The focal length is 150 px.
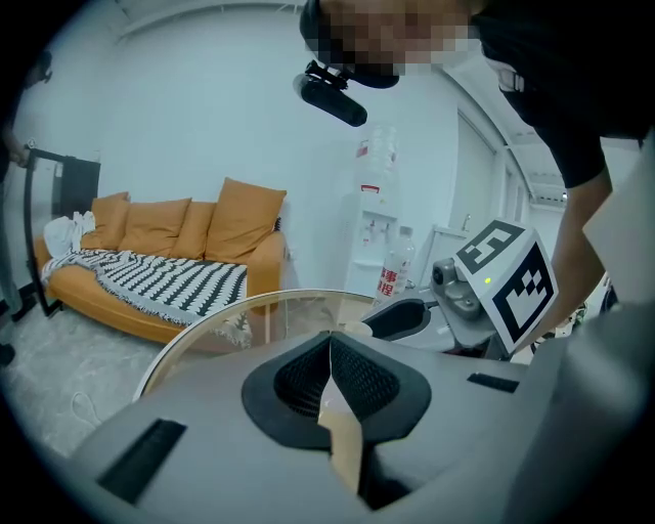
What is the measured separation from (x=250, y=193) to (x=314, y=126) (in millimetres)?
693

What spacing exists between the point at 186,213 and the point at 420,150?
196.9cm

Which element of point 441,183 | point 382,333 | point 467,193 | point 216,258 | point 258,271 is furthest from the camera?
point 467,193

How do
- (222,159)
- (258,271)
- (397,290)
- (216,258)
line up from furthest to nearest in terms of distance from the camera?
(222,159) > (216,258) > (258,271) > (397,290)

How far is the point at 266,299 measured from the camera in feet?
1.364

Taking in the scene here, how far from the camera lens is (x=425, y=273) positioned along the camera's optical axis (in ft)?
5.202

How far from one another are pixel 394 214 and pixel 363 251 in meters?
0.312

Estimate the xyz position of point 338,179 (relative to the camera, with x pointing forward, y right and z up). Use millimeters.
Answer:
(1100, 72, 605)

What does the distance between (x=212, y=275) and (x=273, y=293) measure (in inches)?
14.68

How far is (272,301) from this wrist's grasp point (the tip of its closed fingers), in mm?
369

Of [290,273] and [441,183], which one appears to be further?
[441,183]

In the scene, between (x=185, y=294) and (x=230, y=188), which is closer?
(x=185, y=294)

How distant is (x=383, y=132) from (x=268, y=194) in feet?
2.823

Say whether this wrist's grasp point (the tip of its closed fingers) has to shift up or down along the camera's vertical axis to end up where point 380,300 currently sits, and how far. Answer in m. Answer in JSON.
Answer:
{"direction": "down", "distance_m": 0.053}

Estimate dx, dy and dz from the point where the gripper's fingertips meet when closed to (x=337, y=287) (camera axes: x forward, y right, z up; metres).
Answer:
(1.010, 0.054, -0.150)

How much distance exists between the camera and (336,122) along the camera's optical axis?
0.959m

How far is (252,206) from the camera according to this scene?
33.87 inches

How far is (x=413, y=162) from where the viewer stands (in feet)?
3.981

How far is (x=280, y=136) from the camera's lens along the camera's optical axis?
0.905 metres

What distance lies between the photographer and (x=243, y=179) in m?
0.924

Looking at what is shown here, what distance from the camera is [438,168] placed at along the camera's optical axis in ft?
4.282

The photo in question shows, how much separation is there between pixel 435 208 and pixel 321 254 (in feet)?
4.314

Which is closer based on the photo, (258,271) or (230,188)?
(258,271)

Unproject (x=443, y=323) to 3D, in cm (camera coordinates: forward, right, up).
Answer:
(10.9, 9.8, -5.5)

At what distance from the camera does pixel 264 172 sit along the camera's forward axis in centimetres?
95.3

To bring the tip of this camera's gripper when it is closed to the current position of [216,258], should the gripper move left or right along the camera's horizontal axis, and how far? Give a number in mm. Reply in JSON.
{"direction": "left", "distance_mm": 632}

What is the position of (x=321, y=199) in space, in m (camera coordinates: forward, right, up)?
(1.114, -0.051, 0.450)
